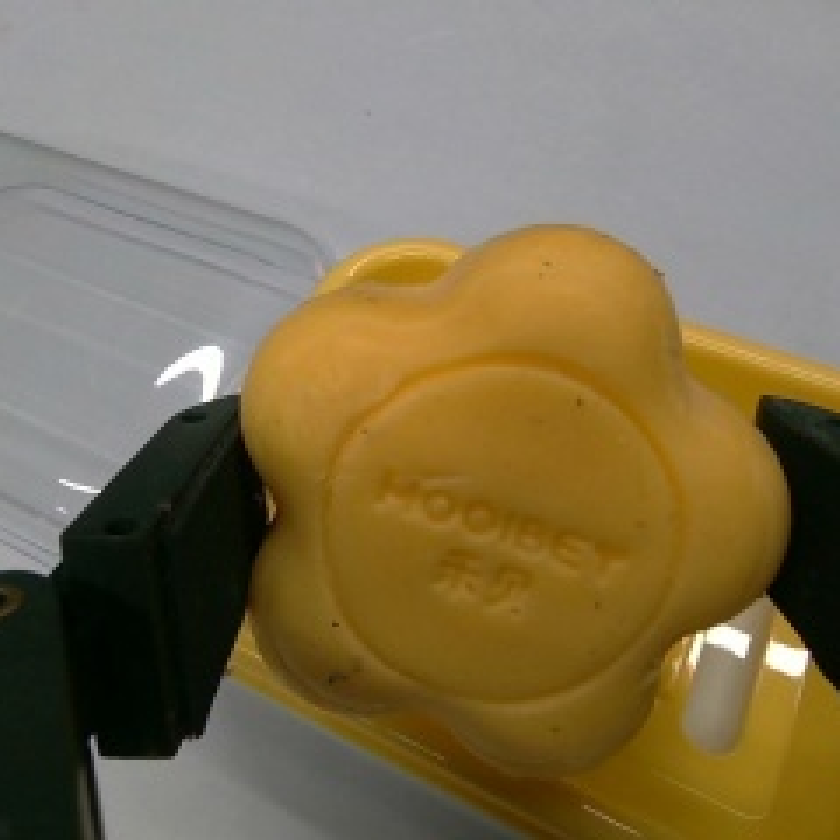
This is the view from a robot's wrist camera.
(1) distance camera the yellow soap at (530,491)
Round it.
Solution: 7 cm
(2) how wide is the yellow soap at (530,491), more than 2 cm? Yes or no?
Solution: Yes
